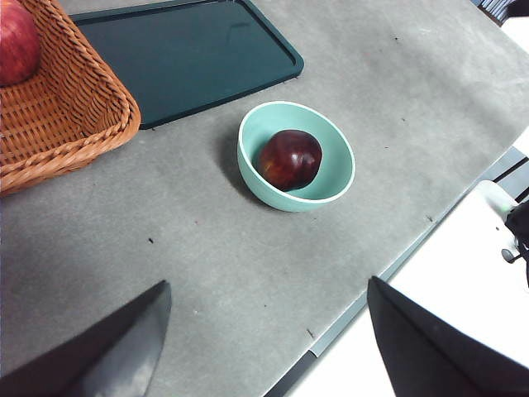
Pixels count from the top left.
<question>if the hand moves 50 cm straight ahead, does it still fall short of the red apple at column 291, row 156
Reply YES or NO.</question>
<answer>NO</answer>
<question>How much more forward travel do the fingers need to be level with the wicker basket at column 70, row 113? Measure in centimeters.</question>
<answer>24.2</answer>
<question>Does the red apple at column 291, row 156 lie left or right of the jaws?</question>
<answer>right</answer>
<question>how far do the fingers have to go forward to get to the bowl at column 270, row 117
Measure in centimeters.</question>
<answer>29.3</answer>
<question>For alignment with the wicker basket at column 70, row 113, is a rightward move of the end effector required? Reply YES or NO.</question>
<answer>NO</answer>
